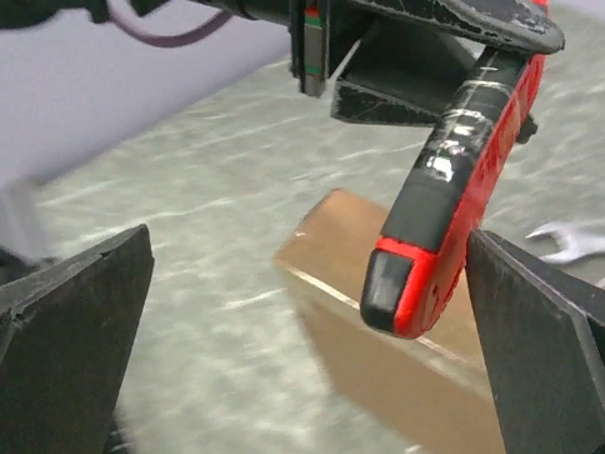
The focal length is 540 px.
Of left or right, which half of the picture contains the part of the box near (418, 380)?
right

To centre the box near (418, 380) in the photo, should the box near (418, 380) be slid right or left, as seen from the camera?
left

